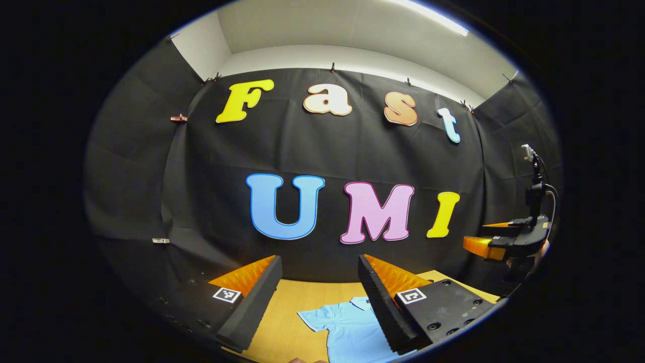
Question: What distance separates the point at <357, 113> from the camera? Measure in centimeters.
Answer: 69.7 centimeters

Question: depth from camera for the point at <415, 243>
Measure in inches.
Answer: 26.7 inches

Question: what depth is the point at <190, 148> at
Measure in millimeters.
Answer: 576 millimeters

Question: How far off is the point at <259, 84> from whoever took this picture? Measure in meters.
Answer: 0.658 meters

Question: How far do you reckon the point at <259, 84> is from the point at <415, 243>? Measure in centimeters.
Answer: 125.6 centimeters

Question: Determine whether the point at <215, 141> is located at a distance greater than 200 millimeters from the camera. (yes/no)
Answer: yes

